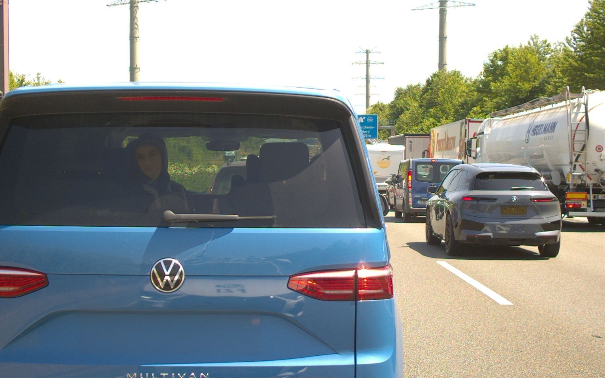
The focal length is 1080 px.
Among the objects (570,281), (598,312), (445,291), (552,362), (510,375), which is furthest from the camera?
(570,281)

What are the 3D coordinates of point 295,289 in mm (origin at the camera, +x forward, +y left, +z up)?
(4090, 19, -394)

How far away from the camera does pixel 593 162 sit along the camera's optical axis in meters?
28.7

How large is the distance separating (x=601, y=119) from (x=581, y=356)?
67.8 ft

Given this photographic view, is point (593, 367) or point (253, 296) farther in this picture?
point (593, 367)

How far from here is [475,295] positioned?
522 inches

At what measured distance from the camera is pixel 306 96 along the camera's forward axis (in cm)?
450

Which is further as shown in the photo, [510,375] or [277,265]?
[510,375]

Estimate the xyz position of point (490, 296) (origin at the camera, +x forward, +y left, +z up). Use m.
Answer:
(13.26, -2.33, -1.35)

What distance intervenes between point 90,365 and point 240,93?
125cm

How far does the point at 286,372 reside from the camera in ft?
13.5

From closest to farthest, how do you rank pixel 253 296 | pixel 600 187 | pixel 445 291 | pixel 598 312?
pixel 253 296, pixel 598 312, pixel 445 291, pixel 600 187

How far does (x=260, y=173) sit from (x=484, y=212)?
14.8 metres

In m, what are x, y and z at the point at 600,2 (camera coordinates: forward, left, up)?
(75.36, -20.95, 12.63)

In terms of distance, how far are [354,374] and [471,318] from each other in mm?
7354

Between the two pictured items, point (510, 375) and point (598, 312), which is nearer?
point (510, 375)

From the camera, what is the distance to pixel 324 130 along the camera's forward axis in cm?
418

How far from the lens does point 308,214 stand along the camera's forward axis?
4.23 metres

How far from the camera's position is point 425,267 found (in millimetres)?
17131

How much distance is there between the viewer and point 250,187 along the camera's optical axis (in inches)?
169

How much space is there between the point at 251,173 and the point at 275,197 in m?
0.14

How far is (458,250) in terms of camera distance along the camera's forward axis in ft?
64.0

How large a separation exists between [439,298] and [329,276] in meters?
9.16
